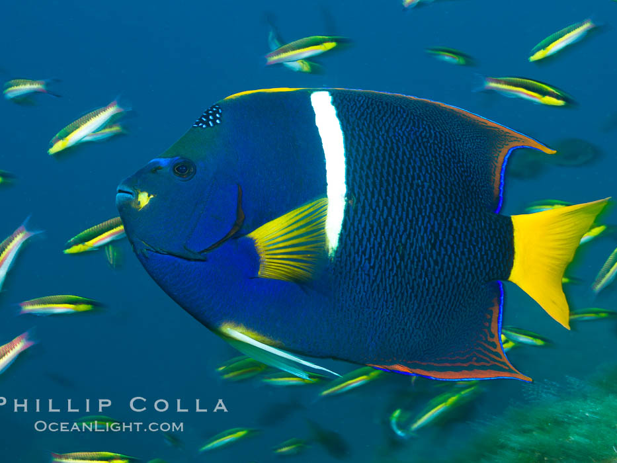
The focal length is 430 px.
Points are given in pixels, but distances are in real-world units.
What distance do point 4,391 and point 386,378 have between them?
1804 cm

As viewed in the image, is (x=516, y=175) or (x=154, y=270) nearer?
(x=154, y=270)

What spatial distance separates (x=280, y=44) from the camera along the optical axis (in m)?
3.17

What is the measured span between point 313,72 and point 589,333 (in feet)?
28.7

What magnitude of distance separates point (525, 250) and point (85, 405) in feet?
54.8

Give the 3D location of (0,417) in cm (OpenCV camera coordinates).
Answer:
(-873, 526, 1218)

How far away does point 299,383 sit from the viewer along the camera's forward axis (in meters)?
3.09

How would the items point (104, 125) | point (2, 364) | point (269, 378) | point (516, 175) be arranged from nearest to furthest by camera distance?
point (2, 364) → point (104, 125) → point (269, 378) → point (516, 175)

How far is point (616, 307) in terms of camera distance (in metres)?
10.4

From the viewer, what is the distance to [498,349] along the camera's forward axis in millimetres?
848

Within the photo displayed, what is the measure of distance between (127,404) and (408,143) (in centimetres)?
1715

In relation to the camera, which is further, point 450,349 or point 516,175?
point 516,175

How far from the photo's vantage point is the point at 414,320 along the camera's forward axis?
31.5 inches

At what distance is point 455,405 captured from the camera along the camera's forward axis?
2951mm

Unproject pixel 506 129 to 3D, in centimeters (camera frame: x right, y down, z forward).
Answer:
(42, -21, 90)

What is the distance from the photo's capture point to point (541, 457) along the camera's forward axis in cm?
286

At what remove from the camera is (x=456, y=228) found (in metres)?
0.81

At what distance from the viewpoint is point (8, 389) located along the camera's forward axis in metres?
17.1

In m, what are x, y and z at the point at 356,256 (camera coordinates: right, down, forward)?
(0.08, 0.04, 0.75)

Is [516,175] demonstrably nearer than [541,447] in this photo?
No

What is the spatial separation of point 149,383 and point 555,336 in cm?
1689

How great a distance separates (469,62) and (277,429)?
11.5m

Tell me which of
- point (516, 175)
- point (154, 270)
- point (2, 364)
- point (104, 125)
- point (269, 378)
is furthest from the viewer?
point (516, 175)
